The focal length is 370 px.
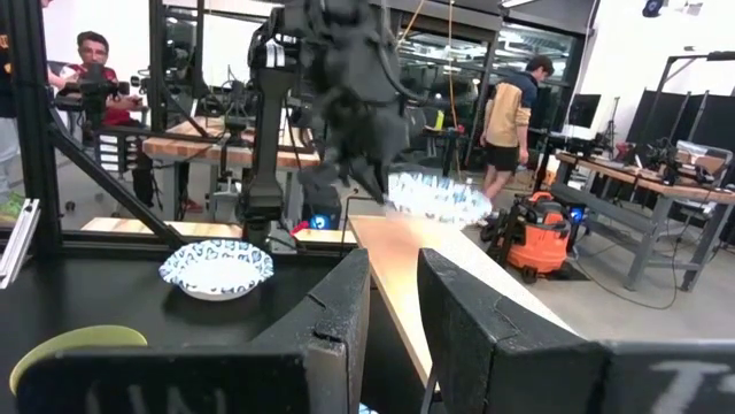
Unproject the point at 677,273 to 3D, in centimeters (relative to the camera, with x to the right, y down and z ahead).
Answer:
(271.7, 54.3, 316.7)

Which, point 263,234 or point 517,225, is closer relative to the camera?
point 263,234

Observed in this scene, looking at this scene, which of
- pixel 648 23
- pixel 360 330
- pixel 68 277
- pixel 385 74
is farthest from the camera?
pixel 648 23

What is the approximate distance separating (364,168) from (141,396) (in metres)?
0.417

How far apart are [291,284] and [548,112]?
275.0 centimetres

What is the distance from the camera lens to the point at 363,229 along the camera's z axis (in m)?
0.553

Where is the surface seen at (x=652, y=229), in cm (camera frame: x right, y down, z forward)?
(218.1, 14.5, 275.3)

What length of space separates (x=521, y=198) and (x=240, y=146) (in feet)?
7.893

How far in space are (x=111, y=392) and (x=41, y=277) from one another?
725 millimetres

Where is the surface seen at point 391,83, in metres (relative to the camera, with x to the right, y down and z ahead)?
(0.031, -0.131, 0.386)

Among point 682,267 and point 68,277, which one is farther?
point 682,267

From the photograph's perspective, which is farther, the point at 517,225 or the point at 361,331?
the point at 517,225

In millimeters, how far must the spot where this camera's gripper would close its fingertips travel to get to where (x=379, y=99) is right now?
313

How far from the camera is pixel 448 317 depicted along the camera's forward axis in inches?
3.17

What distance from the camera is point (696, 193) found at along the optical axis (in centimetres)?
235.7

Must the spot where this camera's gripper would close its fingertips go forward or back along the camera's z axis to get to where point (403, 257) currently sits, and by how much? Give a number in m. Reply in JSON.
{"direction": "forward", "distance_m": 0.373}

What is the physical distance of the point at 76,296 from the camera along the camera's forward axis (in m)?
0.543

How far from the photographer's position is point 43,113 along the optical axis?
538 millimetres

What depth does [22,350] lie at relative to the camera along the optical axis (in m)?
0.438

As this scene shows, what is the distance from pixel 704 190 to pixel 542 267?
108.8 cm

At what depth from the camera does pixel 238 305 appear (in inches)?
22.65

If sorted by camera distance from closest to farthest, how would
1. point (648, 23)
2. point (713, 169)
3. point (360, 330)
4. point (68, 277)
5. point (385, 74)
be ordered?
point (360, 330)
point (385, 74)
point (68, 277)
point (713, 169)
point (648, 23)

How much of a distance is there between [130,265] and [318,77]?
0.490 meters

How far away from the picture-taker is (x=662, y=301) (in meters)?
2.688

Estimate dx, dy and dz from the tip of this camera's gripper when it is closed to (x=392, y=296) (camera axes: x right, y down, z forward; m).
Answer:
(0.022, 0.072, 0.283)

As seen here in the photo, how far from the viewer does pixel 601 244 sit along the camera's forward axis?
145.35 inches

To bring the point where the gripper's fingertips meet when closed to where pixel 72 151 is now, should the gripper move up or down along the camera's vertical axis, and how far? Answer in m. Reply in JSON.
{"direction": "up", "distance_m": 0.106}
